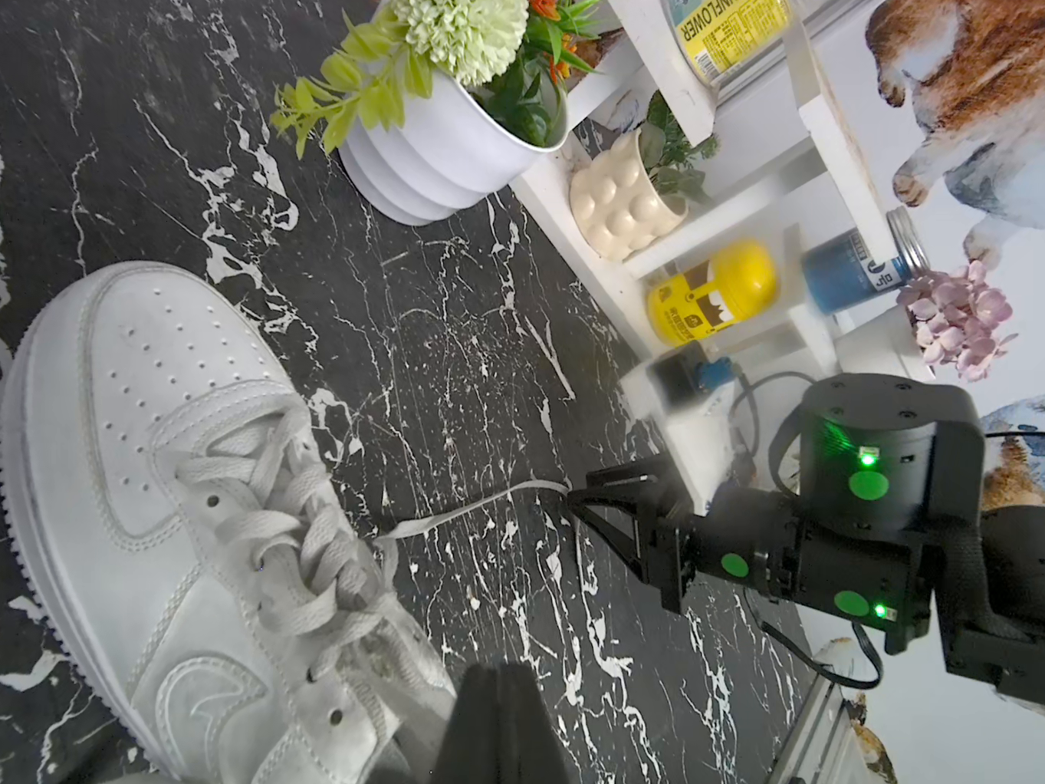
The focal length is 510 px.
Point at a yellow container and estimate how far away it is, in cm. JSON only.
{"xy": [720, 291], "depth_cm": 51.2}
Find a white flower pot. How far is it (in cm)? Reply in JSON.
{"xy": [879, 346], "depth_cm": 45.4}
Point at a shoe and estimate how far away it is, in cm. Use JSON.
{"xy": [234, 627], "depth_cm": 16.3}
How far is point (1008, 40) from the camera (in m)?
0.53
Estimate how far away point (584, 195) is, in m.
0.51
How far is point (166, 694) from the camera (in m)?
0.16
